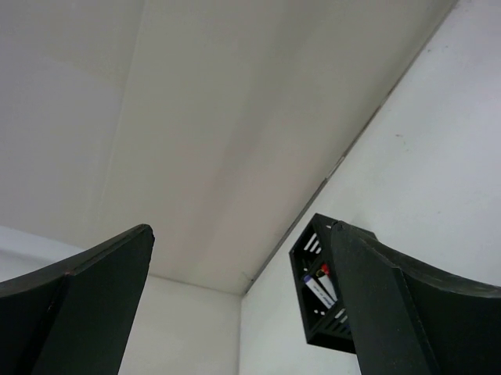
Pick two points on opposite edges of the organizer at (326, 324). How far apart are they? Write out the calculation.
Physical size ~ 20.5 cm
Opposite edges: (310, 220), (328, 348)
Size in the image = sqrt((328 - 310)**2 + (348 - 220)**2) = 129 px
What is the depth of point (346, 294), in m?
0.126
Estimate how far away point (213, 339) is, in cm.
103.3
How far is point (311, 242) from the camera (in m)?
0.575
